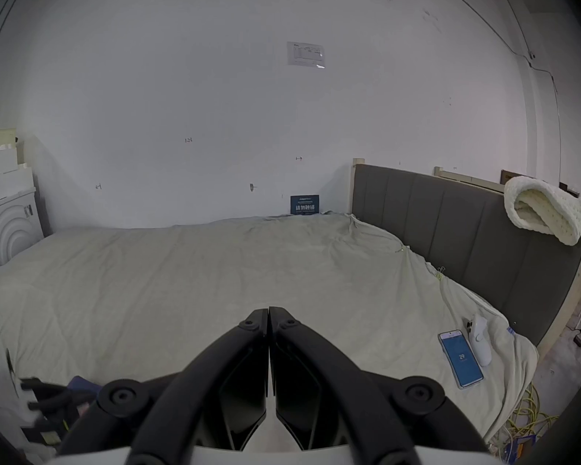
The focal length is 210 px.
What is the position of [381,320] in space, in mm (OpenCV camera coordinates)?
(216, 207, 440)

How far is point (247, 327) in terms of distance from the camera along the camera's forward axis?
0.282ft

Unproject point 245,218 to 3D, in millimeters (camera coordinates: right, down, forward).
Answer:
(-249, -74, 1134)

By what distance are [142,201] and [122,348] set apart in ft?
3.146

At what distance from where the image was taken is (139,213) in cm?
101.7

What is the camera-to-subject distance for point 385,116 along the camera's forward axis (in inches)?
45.14

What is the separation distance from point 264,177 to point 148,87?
872mm

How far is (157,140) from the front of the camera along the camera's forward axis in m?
0.909

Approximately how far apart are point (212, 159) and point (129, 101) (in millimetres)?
637

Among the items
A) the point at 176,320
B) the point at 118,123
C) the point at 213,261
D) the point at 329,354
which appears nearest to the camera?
the point at 329,354

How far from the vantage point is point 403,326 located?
1.361 ft

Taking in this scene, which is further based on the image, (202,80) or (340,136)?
(340,136)

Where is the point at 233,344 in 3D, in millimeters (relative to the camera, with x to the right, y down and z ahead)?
(-21, 44, 72)

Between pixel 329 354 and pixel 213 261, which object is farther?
pixel 213 261

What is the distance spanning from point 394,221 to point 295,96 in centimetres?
83.5

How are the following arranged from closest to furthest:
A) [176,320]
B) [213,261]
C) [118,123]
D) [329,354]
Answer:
[329,354] → [176,320] → [213,261] → [118,123]

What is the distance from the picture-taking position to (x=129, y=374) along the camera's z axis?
0.259m

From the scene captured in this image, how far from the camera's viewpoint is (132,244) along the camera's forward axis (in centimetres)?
77.7

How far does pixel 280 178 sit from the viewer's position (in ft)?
3.785

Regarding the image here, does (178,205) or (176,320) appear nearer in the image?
(176,320)

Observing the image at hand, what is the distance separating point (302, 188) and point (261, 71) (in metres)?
0.721

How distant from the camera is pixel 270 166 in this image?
1.114m

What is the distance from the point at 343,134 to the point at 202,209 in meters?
0.940
